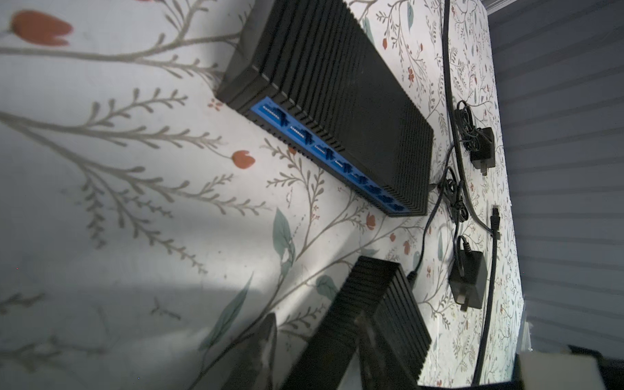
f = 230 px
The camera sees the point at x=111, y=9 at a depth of 72 mm.
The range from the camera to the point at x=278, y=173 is 110 mm.
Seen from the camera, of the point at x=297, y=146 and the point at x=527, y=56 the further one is the point at x=527, y=56.
